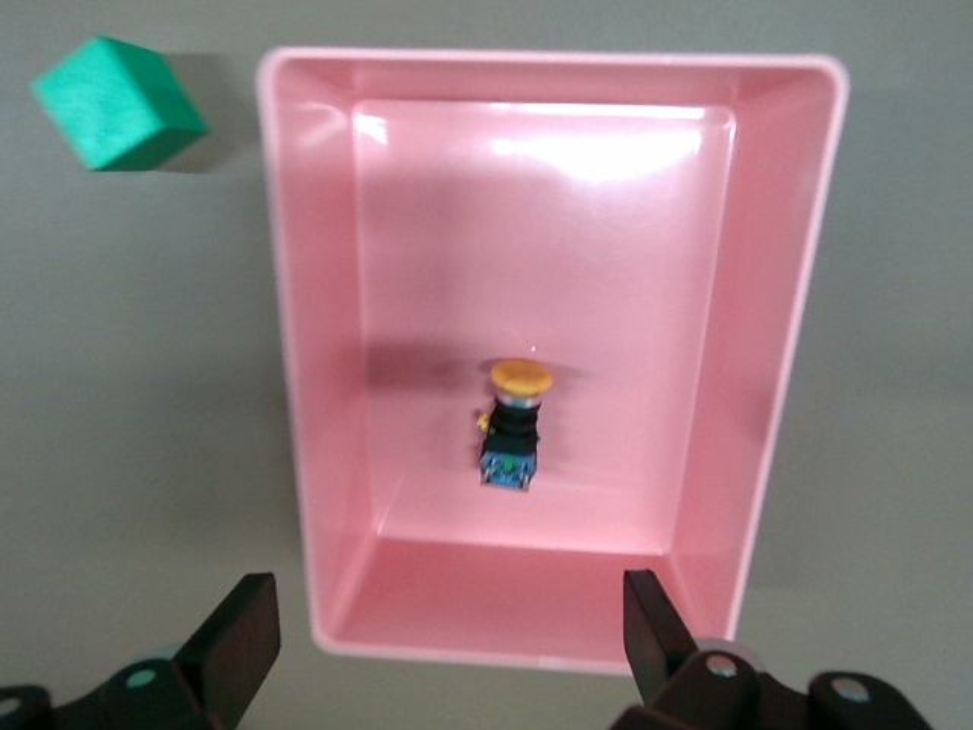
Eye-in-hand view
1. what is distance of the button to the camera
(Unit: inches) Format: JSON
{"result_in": 14.5}
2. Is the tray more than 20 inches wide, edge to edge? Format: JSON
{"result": false}
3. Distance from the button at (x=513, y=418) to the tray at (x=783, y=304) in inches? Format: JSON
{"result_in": 6.5}
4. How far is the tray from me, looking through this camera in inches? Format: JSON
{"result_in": 10.8}
